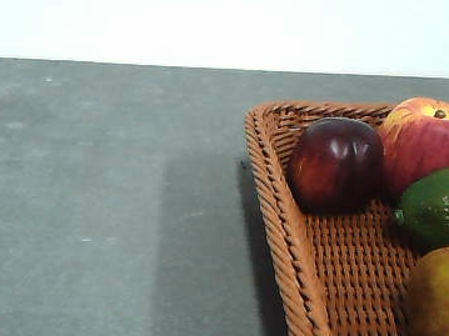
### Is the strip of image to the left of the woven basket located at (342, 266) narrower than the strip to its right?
no

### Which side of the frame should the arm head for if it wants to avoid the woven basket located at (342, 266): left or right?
left

